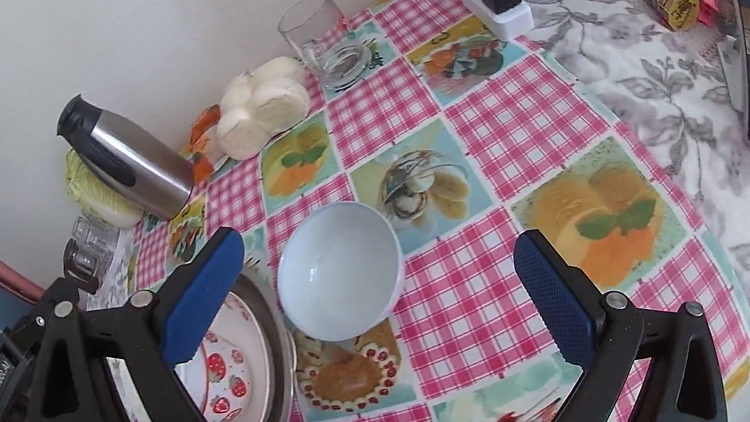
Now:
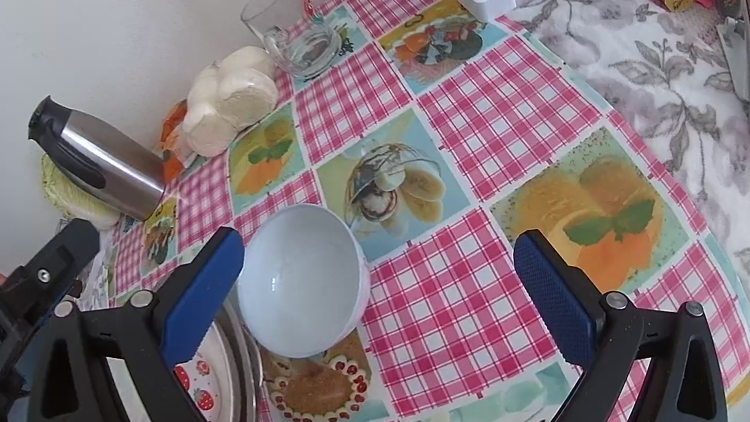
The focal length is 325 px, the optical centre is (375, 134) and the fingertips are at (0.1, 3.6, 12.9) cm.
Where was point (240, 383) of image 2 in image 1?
[275, 370]
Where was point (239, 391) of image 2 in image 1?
[274, 378]
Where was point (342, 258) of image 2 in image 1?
[379, 251]
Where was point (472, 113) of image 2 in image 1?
[495, 123]
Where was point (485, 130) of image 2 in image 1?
[507, 139]
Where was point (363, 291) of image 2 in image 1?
[400, 282]
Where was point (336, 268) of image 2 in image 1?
[373, 260]
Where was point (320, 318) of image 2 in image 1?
[355, 306]
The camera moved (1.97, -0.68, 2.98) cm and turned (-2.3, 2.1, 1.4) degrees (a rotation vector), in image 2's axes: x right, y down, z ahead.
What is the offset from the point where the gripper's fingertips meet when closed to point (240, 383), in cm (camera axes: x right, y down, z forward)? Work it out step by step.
Same point in image 1: (275, 370)
Lens distortion: too large to triangulate
Depth by eye ≈ 17.2 cm
Right of the camera ≈ -10.0 cm
Down from the camera ≈ 18.4 cm
From the fingertips = (right, down, depth) − fingertips = (-10.0, 18.4, 17.2) − (0.1, 3.6, 12.9) = (-10.1, 14.8, 4.3) cm
Between the fingers? no
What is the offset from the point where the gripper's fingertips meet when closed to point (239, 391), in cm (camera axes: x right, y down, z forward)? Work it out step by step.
Same point in image 1: (274, 378)
Lens distortion: too large to triangulate
Depth by eye ≈ 16.7 cm
Right of the camera ≈ -10.0 cm
Down from the camera ≈ 18.9 cm
From the fingertips = (right, down, depth) − fingertips = (-10.0, 18.9, 16.7) − (0.1, 3.6, 12.9) = (-10.1, 15.3, 3.8) cm
Between the fingers? no
